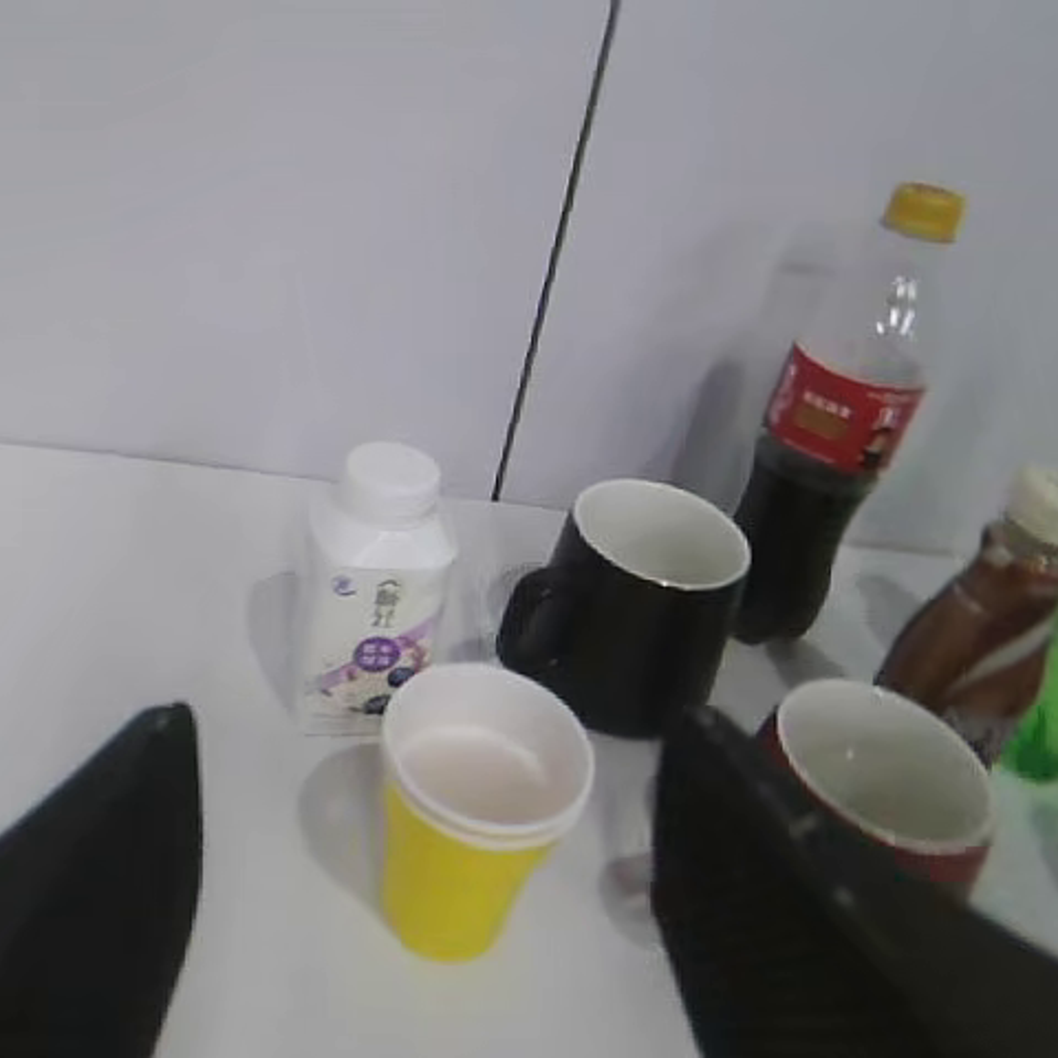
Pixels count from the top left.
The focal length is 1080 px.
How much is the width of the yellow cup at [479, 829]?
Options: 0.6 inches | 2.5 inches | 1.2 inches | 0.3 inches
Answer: 2.5 inches
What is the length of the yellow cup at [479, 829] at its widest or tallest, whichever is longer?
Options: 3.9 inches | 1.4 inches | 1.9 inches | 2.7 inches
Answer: 3.9 inches
